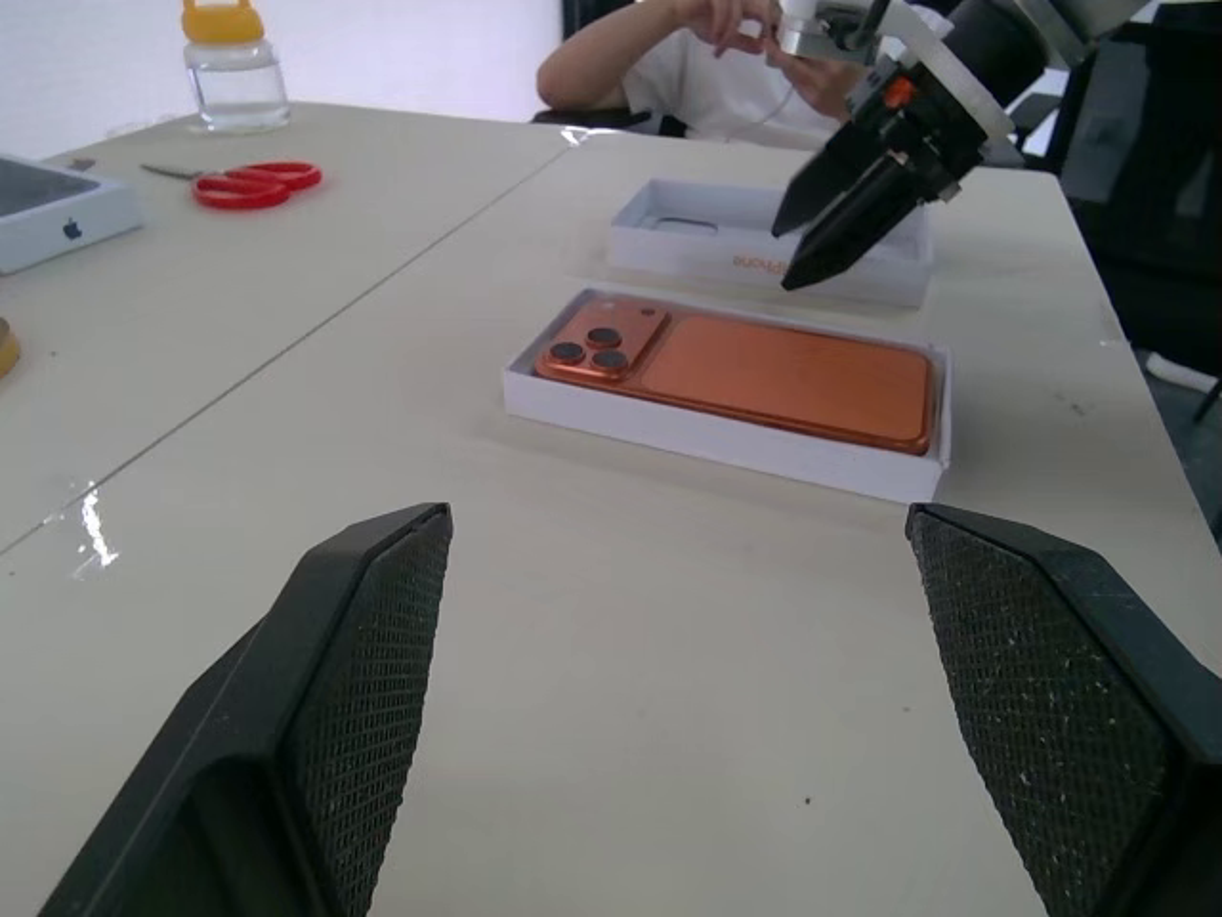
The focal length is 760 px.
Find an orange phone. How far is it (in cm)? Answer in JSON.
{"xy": [829, 386], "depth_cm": 30.6}
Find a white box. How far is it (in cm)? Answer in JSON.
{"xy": [875, 472], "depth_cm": 27.6}
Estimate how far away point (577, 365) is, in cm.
31.2
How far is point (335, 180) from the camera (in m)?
0.584
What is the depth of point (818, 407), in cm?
29.2
